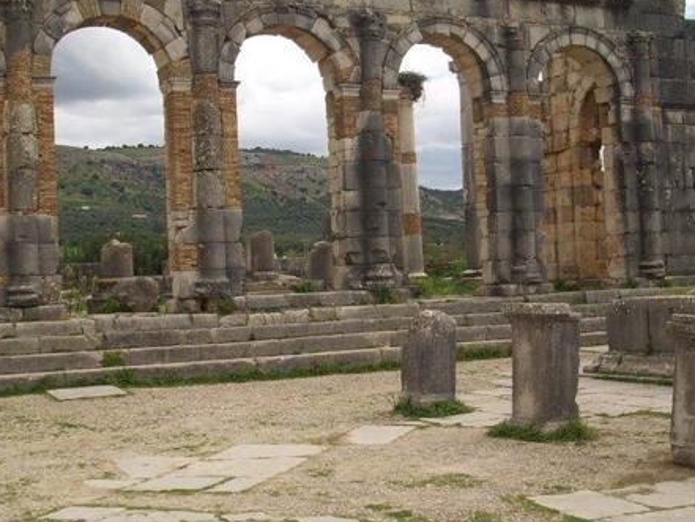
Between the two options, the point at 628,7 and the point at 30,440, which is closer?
the point at 30,440

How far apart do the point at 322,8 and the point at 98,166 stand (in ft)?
204

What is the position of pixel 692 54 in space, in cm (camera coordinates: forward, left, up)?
(1938, -642, 384)

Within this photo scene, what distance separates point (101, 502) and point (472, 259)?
52.3 feet

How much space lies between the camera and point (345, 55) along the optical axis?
16435 mm

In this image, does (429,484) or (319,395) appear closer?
(429,484)

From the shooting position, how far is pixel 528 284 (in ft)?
56.6

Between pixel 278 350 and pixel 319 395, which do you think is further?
pixel 278 350

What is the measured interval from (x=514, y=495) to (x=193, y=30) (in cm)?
1108

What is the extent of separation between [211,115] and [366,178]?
2.60 meters

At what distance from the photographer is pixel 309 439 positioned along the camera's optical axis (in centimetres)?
828

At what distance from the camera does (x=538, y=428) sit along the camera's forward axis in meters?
7.86

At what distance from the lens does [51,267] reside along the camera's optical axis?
47.6 ft

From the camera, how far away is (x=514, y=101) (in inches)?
691

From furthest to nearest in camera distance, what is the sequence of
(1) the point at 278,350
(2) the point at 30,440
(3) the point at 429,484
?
(1) the point at 278,350
(2) the point at 30,440
(3) the point at 429,484

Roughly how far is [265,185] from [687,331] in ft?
239

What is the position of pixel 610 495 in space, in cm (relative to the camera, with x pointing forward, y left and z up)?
(593, -150, -134)

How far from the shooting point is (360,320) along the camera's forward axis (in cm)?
1509

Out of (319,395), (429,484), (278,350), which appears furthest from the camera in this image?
(278,350)

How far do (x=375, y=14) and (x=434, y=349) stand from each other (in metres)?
8.58

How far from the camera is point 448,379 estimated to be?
950 cm

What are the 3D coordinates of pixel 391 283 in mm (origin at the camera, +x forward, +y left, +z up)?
(16114, -680, -339)

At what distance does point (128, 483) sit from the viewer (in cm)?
667
